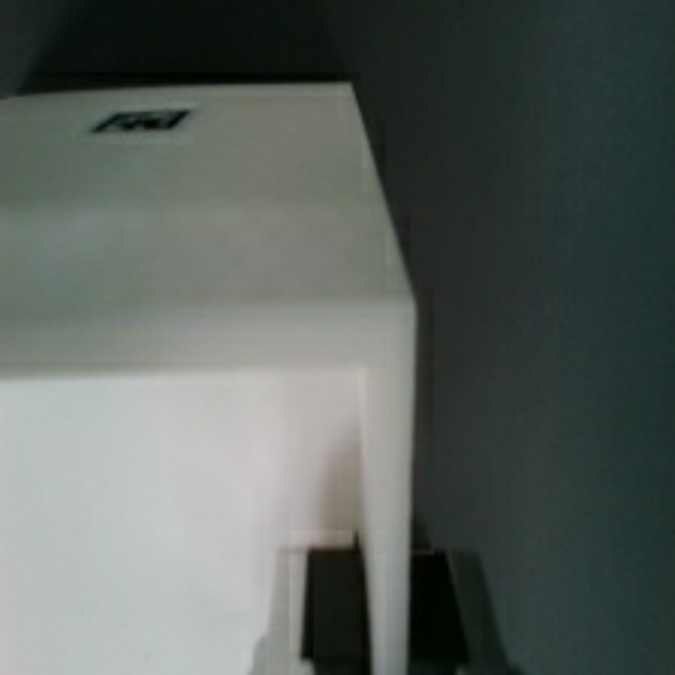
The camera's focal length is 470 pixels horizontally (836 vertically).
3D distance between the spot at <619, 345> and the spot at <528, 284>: 0.041 m
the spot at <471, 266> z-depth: 0.180 m
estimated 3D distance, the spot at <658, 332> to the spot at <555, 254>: 0.049 m
